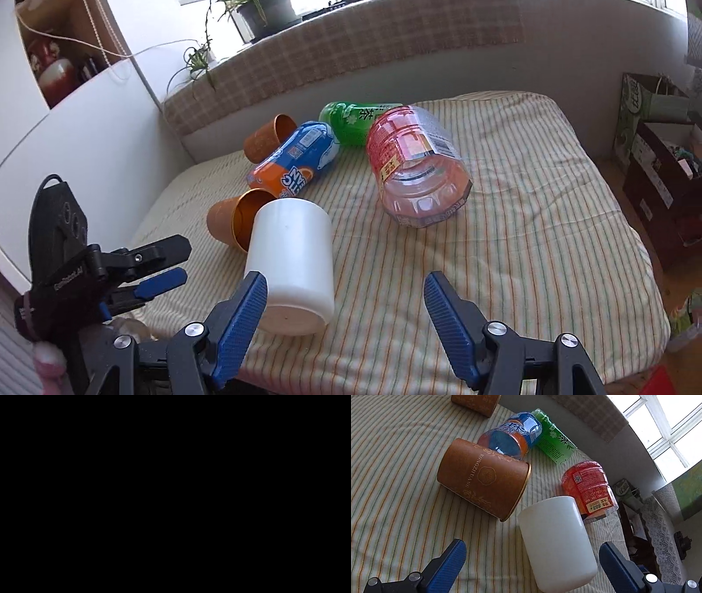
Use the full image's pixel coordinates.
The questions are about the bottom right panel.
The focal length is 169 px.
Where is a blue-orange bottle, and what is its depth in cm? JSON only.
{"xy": [512, 435], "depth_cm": 19.2}
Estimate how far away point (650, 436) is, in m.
1.445
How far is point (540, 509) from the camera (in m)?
0.163
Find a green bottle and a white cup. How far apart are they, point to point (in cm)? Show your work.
Green bottle: pixel (553, 438), depth ≈ 30.9 cm
White cup: pixel (556, 544), depth ≈ 15.1 cm
Gap across the image ≈ 15.5 cm
Depth gap = 30.9 - 15.1 = 15.8 cm
Total distance = sqrt(gap across the image^2 + depth gap^2) = sqrt(15.5^2 + 15.8^2) = 22.1 cm
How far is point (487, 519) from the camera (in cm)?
18.8
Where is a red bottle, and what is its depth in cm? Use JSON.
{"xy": [589, 488], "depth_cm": 26.1}
